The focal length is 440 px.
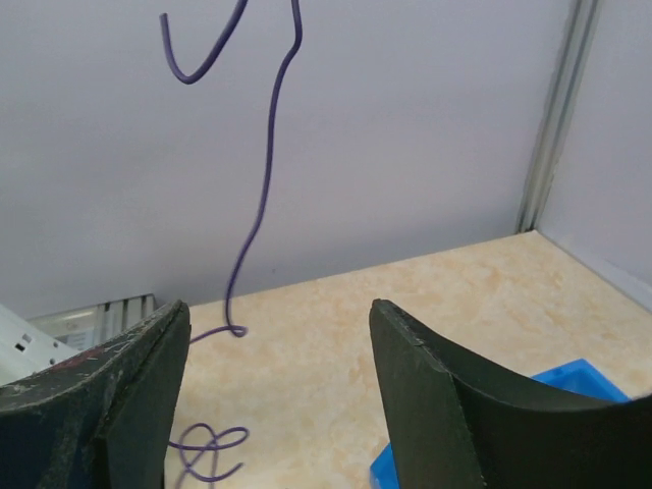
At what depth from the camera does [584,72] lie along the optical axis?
2.403 feet

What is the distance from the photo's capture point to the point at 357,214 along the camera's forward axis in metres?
0.779

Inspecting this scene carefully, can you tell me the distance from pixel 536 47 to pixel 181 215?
62.3cm

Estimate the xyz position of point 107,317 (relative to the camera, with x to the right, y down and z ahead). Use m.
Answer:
(-0.352, 0.117, 0.682)

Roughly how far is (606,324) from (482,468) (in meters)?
0.709

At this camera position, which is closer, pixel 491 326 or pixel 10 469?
pixel 10 469

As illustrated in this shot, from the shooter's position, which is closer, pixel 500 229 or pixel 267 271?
pixel 267 271

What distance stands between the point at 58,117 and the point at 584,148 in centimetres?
80.8

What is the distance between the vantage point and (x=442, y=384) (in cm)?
8.5

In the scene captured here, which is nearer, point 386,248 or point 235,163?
point 235,163

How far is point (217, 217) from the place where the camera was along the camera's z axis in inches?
27.44

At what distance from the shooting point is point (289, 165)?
0.691 meters

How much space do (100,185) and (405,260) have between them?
514 millimetres

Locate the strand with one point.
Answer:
(262, 205)

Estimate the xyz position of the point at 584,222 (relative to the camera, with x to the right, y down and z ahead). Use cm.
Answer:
(44.9, -3.8, 79.7)

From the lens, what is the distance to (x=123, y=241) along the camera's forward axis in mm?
667

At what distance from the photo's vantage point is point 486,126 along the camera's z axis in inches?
30.39

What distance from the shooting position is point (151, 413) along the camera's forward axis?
103 millimetres
